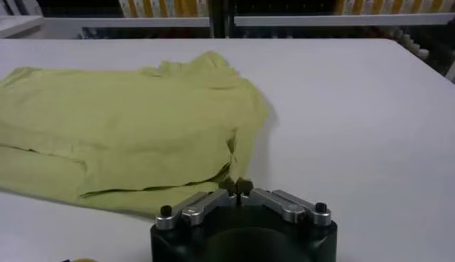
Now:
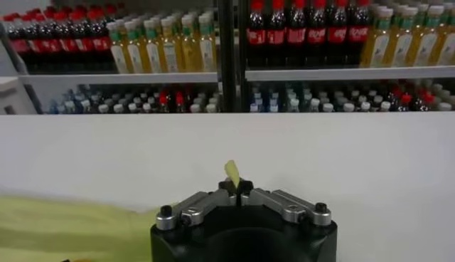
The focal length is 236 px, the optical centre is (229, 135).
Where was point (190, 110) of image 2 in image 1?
hidden
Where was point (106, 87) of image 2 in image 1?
[112, 33]
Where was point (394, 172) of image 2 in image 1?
[308, 66]
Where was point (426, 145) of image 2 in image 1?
[337, 55]
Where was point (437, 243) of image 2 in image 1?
[311, 92]
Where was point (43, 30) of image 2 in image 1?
out of view
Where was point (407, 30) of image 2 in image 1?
out of view
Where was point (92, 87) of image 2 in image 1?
[99, 31]
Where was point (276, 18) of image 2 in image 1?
out of view
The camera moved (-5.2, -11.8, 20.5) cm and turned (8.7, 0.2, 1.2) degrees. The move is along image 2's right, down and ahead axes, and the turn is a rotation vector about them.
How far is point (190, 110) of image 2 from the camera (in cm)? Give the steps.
In image 1: hidden, so can't triangulate
Estimated depth ≈ 105.6 cm
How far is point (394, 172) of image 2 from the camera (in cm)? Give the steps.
In image 1: (308, 66)
Lens distortion: small
Corrected for the turn = (308, 66) rotated by (-8.7, -0.2, -1.2) degrees = (304, 102)
Shift in x = 304 - 394 = -90 px
Pixels from centre = 304 - 229 = 75 px
Depth = (focal length · move right - pixels from centre · move ahead) / shift = (236 · (-5.2) - 75 · 20.5) / (-90) = (-1227.2 - 1537.5) / (-90) = -2764.7 / (-90) = 30.7 cm
